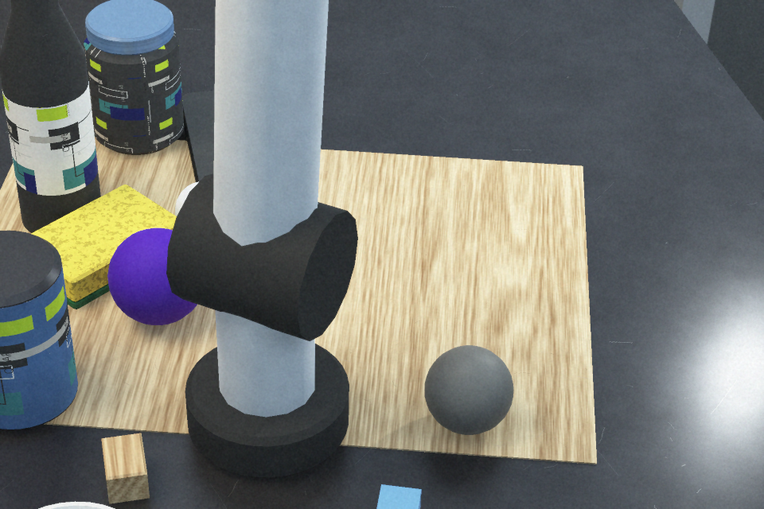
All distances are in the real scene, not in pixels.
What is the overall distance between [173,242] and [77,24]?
22.18 inches

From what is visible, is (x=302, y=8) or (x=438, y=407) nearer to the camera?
(x=302, y=8)

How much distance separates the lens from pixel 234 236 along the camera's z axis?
0.86m

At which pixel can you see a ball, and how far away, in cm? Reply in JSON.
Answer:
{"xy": [469, 390], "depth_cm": 94.4}

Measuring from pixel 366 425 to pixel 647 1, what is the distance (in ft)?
2.06

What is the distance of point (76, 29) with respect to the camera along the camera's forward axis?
1373 mm

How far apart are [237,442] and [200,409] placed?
0.115ft

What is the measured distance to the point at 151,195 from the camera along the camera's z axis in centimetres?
117.6

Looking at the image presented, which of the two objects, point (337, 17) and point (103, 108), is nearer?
point (103, 108)

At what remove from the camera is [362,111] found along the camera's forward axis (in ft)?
4.19

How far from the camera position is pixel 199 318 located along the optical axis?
1064 mm

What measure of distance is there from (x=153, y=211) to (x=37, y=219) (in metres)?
0.09

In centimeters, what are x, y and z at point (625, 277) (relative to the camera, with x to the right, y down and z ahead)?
(17.7, 1.7, 111.4)

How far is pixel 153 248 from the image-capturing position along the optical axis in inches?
40.10

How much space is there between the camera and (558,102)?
129.6 cm

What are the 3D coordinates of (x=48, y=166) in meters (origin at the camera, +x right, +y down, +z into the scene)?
(-0.237, -0.063, 1.089)

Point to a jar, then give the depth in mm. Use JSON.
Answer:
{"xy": [134, 75], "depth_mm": 1166}

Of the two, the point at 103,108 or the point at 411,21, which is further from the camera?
the point at 411,21

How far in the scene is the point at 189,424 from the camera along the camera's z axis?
3.147 feet
